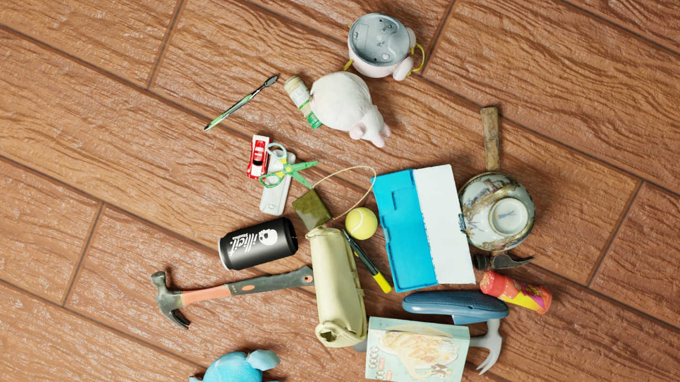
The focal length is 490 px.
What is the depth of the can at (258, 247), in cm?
98.6
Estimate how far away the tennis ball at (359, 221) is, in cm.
98.4
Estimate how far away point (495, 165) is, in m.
0.974
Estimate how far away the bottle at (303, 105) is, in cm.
97.5
